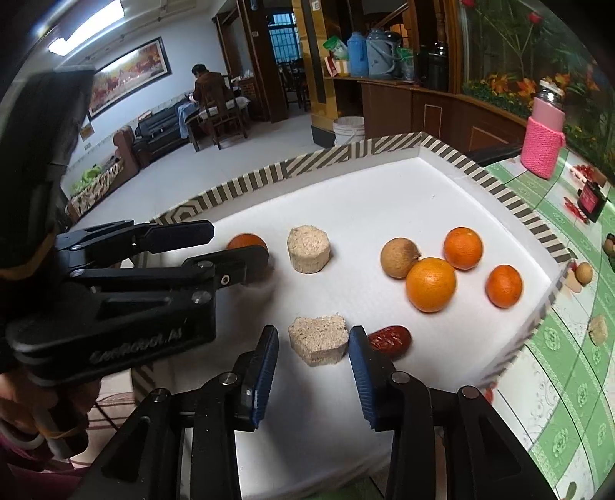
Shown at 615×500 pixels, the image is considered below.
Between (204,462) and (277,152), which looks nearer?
(204,462)

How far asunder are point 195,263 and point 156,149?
14.588ft

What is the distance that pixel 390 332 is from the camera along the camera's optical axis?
0.121 metres

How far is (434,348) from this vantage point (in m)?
0.124

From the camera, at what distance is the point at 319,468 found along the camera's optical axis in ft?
0.301

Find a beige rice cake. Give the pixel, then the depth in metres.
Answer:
(318, 339), 0.118 metres

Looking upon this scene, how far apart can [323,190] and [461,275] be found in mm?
147

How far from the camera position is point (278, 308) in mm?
153

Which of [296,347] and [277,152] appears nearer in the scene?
[296,347]

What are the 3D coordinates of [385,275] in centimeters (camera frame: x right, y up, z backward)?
(5.3, -0.1, -15.8)

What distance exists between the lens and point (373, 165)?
238 mm

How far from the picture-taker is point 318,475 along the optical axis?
0.293 ft

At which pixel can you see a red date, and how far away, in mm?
(390,340), 118 mm

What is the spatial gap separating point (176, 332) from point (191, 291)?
0.016 meters

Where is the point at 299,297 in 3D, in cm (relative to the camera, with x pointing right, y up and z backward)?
(-0.7, -1.6, -15.6)

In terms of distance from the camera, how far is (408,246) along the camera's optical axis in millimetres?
143

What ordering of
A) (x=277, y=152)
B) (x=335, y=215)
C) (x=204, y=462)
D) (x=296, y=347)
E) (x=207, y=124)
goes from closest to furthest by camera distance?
(x=204, y=462)
(x=296, y=347)
(x=335, y=215)
(x=277, y=152)
(x=207, y=124)

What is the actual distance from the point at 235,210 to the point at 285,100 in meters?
3.704

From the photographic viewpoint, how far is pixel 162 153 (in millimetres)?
3123
